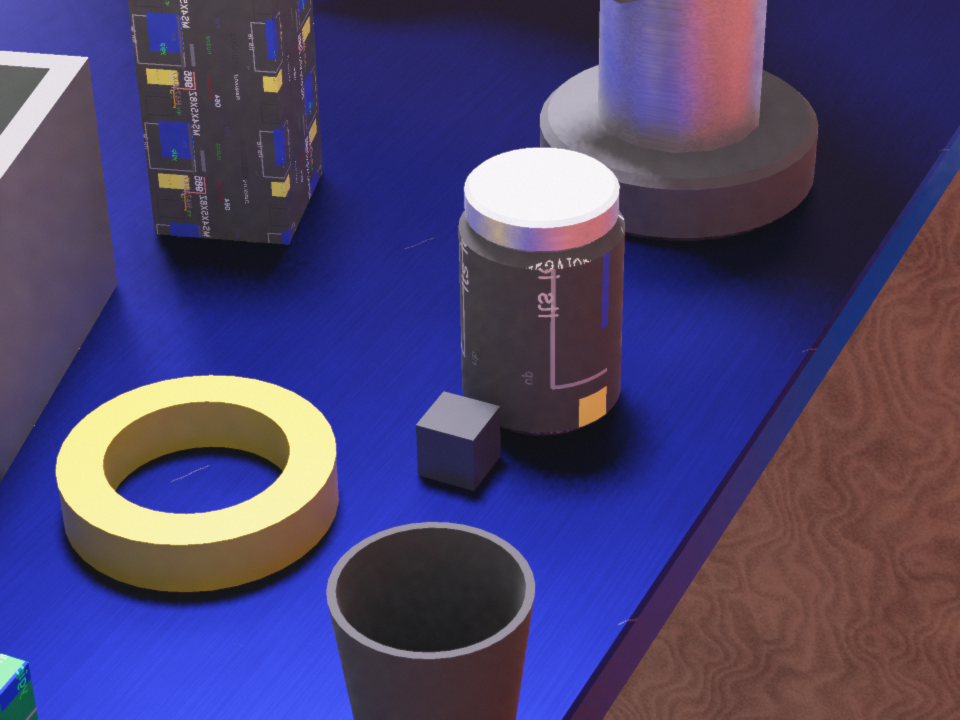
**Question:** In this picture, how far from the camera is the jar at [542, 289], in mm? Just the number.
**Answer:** 883

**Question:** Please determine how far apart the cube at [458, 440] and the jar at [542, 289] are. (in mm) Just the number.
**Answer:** 71

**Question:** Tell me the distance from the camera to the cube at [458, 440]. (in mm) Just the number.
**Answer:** 890

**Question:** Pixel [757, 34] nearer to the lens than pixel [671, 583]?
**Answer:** no

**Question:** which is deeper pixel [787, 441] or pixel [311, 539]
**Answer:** pixel [787, 441]

